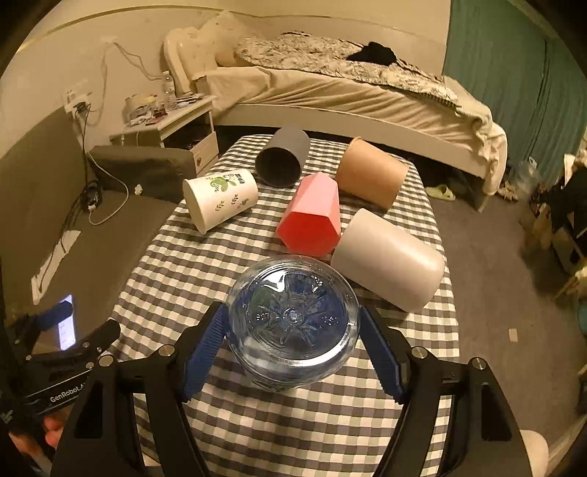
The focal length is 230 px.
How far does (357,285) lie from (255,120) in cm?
120.0

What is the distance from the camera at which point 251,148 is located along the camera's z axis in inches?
16.48

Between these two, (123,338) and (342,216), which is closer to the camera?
(123,338)

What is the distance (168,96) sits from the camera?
751 millimetres

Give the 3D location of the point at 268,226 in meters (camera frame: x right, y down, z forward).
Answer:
(-0.031, -0.026, 0.285)

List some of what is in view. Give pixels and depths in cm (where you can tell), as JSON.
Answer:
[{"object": "leaf-print cup", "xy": [219, 198], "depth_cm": 24.0}, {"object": "tan cup", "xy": [371, 176], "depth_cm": 27.2}, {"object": "grey cup", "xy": [282, 157], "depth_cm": 30.4}, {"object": "pink cup", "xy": [312, 217], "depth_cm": 21.4}, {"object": "clear plastic cup", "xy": [292, 323]}, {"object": "white cup", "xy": [386, 258], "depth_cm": 18.5}]

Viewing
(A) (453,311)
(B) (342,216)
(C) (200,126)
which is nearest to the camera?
(A) (453,311)

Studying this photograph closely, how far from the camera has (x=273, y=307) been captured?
4.25 inches

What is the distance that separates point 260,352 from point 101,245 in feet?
2.314

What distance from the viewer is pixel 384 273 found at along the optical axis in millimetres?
187

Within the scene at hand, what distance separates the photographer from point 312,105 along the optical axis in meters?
1.015

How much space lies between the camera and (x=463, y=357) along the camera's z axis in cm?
60.3

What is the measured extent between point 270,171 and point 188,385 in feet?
1.000

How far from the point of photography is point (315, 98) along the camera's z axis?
98.4 cm

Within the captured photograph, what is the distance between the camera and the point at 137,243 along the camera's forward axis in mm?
524

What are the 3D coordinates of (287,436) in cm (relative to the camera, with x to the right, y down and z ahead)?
(-0.4, 15.6, 13.8)

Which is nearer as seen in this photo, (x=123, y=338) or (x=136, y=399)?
(x=136, y=399)

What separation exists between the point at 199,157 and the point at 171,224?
0.962m
